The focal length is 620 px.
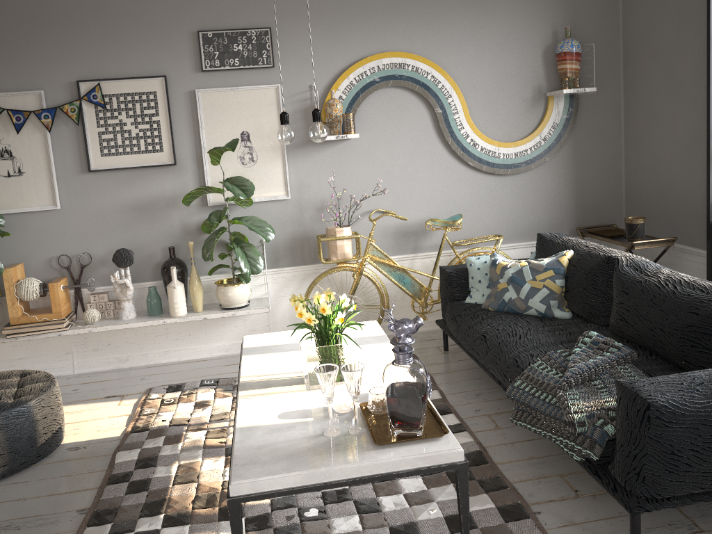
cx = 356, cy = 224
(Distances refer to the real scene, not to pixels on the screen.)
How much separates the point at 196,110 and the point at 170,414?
2.02 m

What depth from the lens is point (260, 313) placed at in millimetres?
4482

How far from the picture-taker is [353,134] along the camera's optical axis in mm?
4162

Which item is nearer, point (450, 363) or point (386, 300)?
point (450, 363)

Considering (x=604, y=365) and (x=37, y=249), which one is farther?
(x=37, y=249)

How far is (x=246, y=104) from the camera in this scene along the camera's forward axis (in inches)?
168

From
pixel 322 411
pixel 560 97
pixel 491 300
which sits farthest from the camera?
pixel 560 97

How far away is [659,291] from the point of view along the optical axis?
2.71 m

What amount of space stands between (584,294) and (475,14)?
2.25 metres

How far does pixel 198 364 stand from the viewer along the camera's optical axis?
4302mm

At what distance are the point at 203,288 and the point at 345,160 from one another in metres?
1.37

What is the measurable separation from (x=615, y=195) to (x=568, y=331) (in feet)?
6.69

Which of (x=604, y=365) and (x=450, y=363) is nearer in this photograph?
(x=604, y=365)

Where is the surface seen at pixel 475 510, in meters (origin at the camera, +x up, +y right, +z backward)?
(-1.10, 0.46, -2.37)

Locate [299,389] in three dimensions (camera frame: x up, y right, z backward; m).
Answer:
(-0.65, -0.22, -2.44)

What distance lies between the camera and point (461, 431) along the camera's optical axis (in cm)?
301

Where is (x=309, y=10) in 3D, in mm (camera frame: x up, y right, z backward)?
(1493, -321, -4274)

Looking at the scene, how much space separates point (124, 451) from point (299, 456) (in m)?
1.56

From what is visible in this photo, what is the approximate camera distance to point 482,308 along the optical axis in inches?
147

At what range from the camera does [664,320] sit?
8.51 feet

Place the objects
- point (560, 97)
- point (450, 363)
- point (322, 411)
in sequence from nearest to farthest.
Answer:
point (322, 411) → point (450, 363) → point (560, 97)

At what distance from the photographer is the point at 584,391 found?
2385 millimetres

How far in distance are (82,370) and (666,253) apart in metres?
4.20
